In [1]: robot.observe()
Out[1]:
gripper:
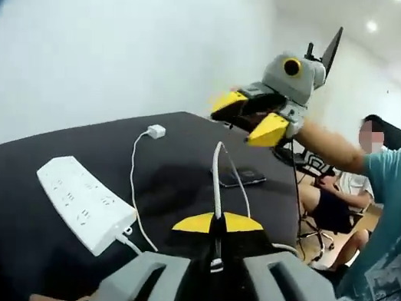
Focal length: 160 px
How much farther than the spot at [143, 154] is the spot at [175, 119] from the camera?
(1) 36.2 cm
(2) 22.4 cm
(1)
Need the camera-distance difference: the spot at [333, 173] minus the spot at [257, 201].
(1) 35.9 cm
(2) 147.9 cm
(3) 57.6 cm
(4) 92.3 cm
(4)
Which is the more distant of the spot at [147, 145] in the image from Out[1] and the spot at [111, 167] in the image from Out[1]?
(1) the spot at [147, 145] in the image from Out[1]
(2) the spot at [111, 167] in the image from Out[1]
(1)
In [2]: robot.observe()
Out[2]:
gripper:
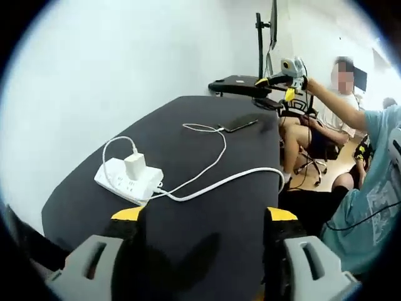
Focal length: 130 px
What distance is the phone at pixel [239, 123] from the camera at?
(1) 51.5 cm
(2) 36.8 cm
(1)
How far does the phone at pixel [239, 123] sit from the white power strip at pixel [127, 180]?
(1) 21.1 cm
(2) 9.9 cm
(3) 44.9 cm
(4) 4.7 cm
(3)
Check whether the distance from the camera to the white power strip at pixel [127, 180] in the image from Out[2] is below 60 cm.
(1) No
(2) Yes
(2)
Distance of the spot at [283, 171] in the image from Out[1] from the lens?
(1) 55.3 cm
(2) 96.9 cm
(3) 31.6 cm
(1)
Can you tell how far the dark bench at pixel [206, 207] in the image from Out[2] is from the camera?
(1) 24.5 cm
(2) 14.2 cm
(1)
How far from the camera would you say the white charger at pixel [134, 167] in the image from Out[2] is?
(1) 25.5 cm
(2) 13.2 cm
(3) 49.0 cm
(1)
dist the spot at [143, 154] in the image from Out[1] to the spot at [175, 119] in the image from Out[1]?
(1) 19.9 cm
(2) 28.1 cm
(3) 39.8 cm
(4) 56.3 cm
(3)
